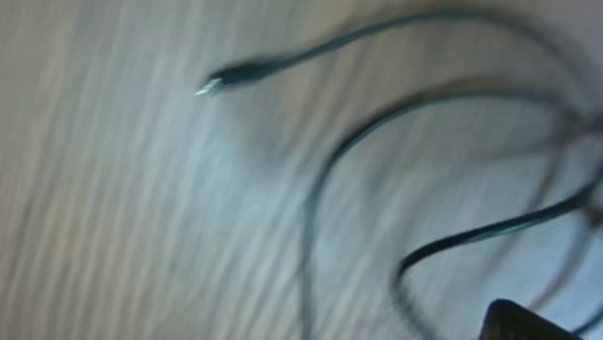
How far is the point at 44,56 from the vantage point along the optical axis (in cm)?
26.0

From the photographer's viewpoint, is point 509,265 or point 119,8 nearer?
point 119,8

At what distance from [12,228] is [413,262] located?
0.22 meters

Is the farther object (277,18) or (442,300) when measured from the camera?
(442,300)

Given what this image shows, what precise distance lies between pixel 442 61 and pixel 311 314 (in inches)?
5.69

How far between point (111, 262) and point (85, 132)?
73 millimetres

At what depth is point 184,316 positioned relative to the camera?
0.29m

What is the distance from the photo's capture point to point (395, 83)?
0.855 feet

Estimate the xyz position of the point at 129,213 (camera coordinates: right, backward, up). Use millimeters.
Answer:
(-93, -277, -24)

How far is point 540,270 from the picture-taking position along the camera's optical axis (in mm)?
278

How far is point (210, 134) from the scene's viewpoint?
267 mm

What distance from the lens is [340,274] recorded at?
0.28 metres

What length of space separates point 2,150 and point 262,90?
0.486 feet

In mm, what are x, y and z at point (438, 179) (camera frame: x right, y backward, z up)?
(65, -270, -4)

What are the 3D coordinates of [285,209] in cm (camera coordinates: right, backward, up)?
(-0.9, -27.5, -2.0)

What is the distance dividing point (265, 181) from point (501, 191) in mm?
114

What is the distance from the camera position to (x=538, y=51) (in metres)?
0.26

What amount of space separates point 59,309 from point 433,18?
9.94 inches

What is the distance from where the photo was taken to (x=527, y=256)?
27.7cm

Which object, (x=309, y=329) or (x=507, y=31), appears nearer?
(x=507, y=31)

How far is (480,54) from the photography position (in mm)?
257
